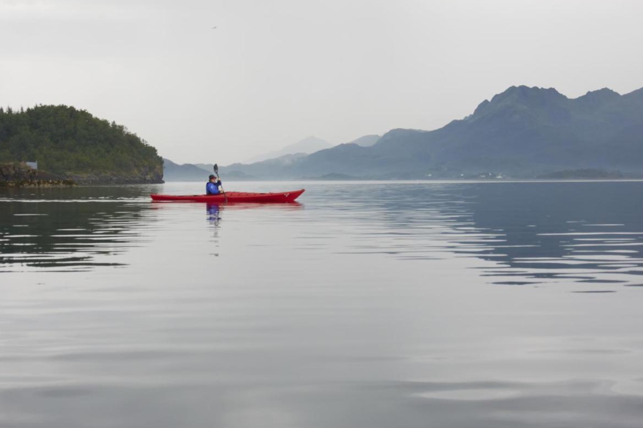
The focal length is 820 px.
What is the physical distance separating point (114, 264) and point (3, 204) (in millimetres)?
44136

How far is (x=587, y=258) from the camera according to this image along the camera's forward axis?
74.9 feet

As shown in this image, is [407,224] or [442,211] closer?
[407,224]

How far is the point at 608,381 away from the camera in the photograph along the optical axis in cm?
916

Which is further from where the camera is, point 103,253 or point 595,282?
point 103,253

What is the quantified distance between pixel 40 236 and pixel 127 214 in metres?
18.9

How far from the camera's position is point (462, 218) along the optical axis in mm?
44182

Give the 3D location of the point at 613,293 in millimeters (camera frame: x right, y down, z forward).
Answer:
(5723, 1562, 15979)

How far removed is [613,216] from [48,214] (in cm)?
3248

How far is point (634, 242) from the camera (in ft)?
92.5

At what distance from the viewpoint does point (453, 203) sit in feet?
224

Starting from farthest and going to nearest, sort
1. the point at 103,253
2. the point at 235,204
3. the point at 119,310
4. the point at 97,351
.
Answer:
the point at 235,204 > the point at 103,253 > the point at 119,310 > the point at 97,351

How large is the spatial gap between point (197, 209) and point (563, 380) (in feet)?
157

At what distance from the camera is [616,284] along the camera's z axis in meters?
17.3

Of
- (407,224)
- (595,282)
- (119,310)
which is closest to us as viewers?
(119,310)

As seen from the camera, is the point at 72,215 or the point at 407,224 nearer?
the point at 407,224

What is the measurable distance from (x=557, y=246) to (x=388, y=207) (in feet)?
110

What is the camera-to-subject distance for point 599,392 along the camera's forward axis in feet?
28.4

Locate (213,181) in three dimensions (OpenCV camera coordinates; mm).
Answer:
(-8000, -2377, 60561)

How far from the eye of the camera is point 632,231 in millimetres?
33409

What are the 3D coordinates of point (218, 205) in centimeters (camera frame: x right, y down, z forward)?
(-779, -65, 6216)

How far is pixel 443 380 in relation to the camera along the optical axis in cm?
916

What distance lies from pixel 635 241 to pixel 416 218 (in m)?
16.7
